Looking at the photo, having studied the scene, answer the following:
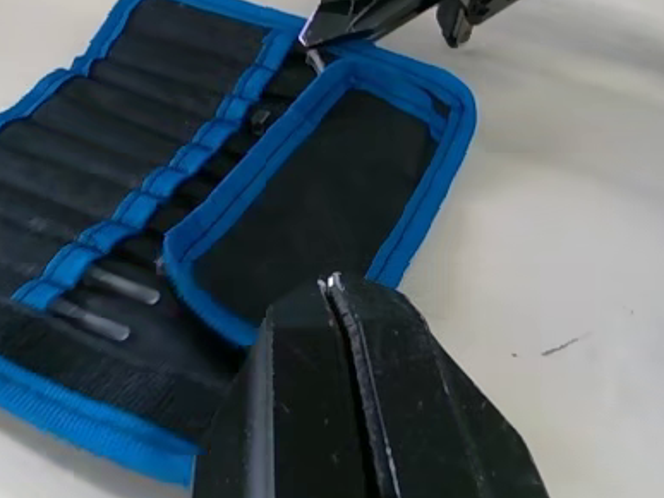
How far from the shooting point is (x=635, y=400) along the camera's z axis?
0.660ft

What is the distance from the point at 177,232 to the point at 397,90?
0.12 meters

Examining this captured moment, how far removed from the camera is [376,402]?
6.6 cm

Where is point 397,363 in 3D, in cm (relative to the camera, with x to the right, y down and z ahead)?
(0.7, 1.2, 7.2)

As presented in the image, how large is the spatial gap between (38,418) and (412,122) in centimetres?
17.8

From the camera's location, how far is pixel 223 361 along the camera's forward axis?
182 millimetres

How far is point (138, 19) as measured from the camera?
300 millimetres

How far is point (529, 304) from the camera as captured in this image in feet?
0.73

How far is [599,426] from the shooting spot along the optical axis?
0.19 meters

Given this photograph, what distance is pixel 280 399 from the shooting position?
2.58 inches

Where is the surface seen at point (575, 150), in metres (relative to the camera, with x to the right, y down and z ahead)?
(0.100, -0.041, 0.289)

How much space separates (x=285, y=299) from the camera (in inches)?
3.38

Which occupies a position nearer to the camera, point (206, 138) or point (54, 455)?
point (54, 455)

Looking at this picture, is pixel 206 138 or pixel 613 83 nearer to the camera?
pixel 206 138

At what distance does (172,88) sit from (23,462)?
0.17 meters

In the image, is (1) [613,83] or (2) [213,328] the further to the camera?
(1) [613,83]

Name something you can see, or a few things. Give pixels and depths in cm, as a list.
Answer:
- tweezers (103, 325): 18.3 cm

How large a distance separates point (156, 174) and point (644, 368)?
0.17m
